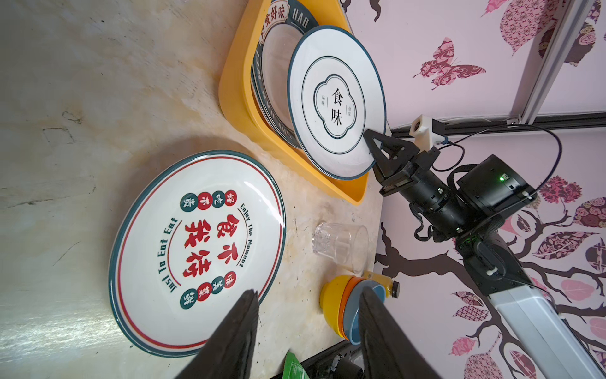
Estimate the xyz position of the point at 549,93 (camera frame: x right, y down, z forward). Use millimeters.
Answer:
(708, -237, 613)

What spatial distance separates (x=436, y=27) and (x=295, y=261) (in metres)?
0.637

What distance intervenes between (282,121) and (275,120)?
0.015m

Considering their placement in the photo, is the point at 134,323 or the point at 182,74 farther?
the point at 182,74

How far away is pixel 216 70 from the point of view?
0.796 ft

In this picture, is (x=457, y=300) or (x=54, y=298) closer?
(x=54, y=298)

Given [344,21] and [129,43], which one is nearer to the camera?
[129,43]

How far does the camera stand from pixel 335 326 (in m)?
0.412

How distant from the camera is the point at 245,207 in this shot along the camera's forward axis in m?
0.275

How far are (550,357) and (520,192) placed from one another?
0.655ft

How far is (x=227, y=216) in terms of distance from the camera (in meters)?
0.255

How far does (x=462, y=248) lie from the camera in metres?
0.305

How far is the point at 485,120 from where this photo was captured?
77.9cm

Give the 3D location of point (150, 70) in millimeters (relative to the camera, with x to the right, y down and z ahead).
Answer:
(-140, -93, 191)

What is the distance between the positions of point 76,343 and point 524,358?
92.3 centimetres

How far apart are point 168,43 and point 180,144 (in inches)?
3.49

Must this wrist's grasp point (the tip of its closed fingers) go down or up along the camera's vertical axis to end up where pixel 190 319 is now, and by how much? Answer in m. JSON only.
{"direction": "down", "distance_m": 0.083}

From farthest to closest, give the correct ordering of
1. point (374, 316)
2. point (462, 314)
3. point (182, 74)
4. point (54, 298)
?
point (462, 314) > point (182, 74) > point (54, 298) > point (374, 316)

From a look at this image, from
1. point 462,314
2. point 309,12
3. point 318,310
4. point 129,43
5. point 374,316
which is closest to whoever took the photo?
point 374,316

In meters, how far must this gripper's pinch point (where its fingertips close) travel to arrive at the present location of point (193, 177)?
0.170

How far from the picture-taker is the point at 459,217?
1.040ft

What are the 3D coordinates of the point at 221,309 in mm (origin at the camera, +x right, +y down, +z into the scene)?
(-101, 144, 252)

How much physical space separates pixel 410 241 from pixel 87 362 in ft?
2.801

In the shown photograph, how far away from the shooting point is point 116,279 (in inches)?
6.22

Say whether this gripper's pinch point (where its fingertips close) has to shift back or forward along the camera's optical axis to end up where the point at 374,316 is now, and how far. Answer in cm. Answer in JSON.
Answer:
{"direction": "back", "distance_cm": 1.9}

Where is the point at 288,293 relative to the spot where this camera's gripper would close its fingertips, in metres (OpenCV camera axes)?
(-0.028, 0.132, 0.275)

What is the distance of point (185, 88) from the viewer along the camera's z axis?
8.49 inches
